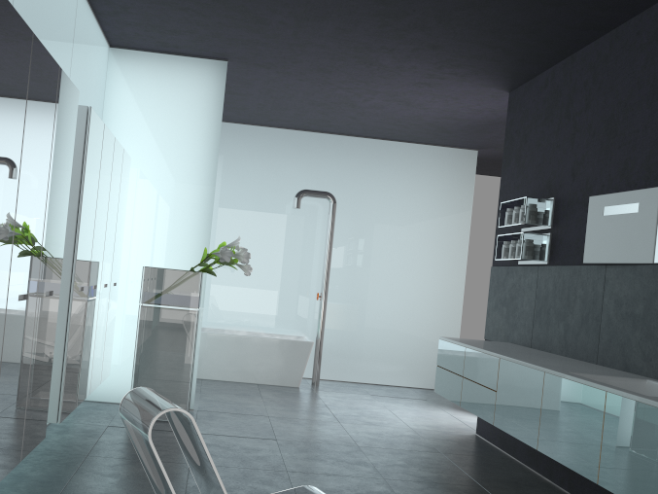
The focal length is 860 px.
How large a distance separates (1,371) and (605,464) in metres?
3.28

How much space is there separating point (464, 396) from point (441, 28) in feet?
10.5

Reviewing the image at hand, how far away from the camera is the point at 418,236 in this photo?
44.1 ft

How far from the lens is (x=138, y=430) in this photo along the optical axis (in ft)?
13.4

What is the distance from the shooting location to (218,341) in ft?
38.8

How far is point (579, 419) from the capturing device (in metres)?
5.25

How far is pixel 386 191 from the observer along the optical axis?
1340cm

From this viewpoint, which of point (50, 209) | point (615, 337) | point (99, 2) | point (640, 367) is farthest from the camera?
point (99, 2)

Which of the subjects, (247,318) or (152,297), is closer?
(152,297)

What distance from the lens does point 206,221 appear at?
9222 millimetres

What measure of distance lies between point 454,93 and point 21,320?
263 inches

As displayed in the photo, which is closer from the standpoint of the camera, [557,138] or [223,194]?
[557,138]

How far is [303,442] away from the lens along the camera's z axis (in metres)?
7.98

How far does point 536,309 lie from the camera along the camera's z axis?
8129mm

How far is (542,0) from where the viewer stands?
21.8 ft

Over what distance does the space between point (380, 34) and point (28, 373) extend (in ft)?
15.3

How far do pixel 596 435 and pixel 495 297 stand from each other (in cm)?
437

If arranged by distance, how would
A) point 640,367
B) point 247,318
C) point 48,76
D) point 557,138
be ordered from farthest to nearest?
point 247,318, point 557,138, point 640,367, point 48,76

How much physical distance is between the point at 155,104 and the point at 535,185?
13.2 feet

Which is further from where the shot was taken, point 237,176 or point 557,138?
point 237,176

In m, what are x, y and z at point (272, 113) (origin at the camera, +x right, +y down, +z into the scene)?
(-0.79, -1.87, 12.13)

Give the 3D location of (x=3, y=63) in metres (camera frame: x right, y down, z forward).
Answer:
(-1.37, -0.77, 3.60)

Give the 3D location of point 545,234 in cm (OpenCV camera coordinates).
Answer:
(199, -11, 802)
